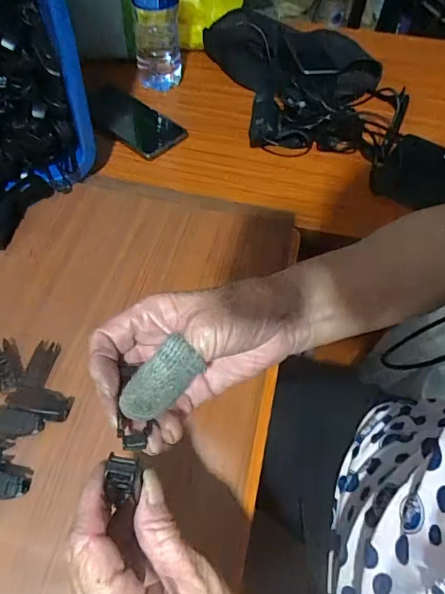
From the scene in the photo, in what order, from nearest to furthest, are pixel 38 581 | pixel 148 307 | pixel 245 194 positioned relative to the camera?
pixel 148 307, pixel 38 581, pixel 245 194

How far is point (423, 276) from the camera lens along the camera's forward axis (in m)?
0.33

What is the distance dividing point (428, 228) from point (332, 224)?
0.580 feet

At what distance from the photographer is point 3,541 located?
33.1 cm

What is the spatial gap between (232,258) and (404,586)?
303 millimetres

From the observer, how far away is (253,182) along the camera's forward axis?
0.55m

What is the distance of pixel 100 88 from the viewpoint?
72.0 cm

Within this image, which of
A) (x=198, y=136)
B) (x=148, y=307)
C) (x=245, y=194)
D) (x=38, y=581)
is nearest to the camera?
(x=148, y=307)

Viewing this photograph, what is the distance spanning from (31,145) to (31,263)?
135mm

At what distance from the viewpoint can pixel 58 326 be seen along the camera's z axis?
0.42 meters

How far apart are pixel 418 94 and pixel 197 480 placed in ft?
2.12

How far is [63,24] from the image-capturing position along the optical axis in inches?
14.75

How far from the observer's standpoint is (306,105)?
53.6 cm

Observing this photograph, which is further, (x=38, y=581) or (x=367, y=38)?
(x=367, y=38)

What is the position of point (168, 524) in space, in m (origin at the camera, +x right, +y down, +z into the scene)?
(-0.028, 0.114, 0.236)

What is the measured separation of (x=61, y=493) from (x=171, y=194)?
0.34m

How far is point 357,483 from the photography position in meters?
0.44

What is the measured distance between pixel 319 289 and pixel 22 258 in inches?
12.80

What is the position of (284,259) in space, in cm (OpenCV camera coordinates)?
(6.8, -4.3, 50.1)

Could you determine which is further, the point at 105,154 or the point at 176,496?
the point at 105,154

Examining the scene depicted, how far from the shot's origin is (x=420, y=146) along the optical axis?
0.53m

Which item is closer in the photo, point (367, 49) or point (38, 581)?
point (38, 581)

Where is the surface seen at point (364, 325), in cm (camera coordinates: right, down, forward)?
(9.9, 1.9, 32.4)
